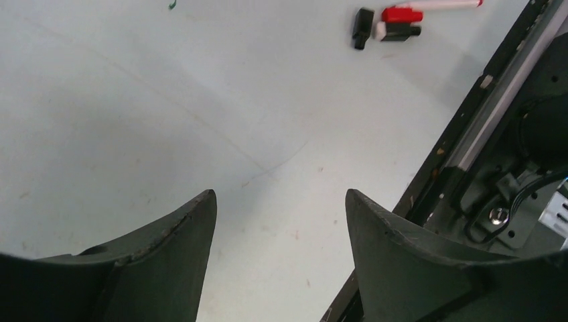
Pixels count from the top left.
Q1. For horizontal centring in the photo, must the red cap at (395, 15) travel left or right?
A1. left

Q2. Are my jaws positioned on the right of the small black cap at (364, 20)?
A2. no

